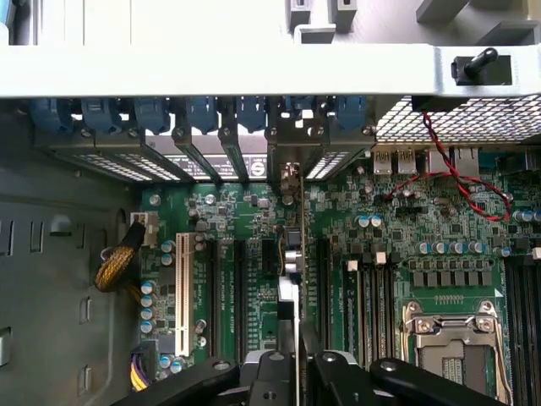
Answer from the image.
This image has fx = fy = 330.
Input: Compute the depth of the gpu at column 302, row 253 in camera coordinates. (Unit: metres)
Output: approximately 0.178 metres
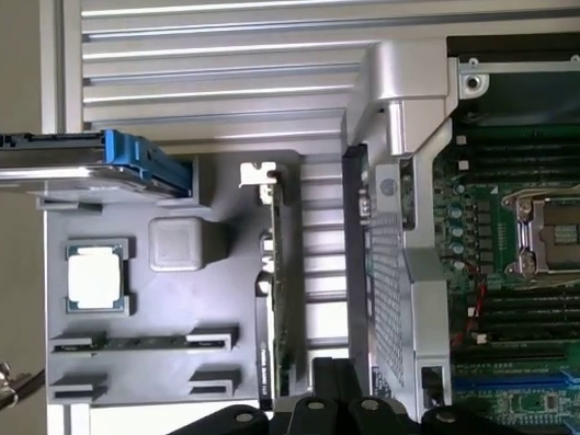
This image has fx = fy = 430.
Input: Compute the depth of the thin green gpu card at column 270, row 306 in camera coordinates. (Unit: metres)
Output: approximately 0.286 metres
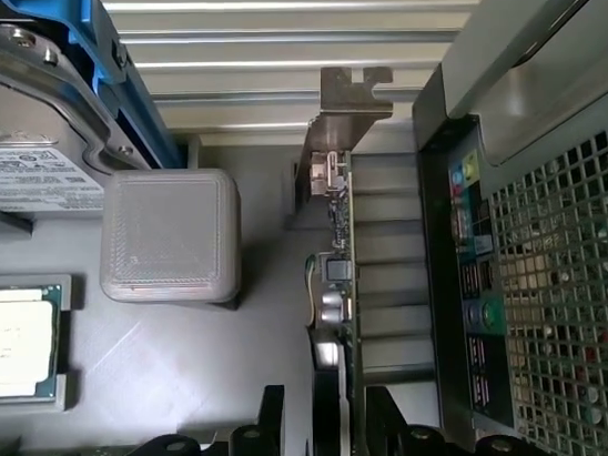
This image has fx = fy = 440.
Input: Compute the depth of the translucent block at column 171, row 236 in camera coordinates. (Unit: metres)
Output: approximately 0.089 metres
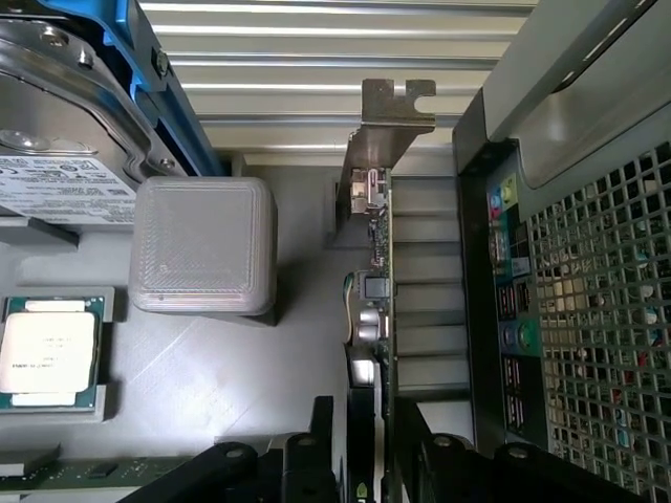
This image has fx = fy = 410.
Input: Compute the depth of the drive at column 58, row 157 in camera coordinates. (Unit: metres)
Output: approximately 0.126 metres
